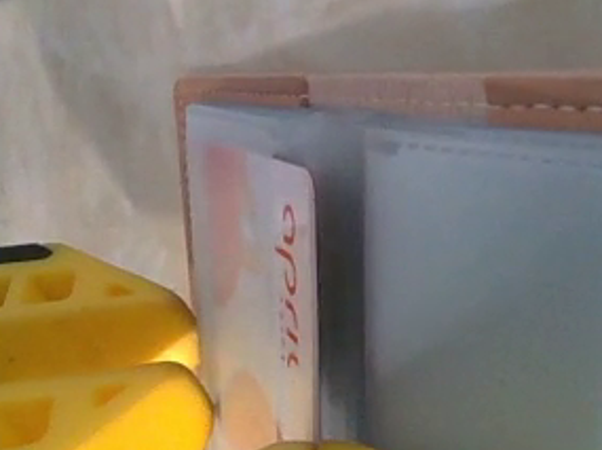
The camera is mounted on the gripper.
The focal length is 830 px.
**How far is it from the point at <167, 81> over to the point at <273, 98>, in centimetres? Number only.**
4.7

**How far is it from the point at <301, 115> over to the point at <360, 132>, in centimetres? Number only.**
2.3

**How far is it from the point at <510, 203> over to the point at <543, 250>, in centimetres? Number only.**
0.5

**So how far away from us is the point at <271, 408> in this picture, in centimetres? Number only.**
12.0

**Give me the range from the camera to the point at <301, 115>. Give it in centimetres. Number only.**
11.9

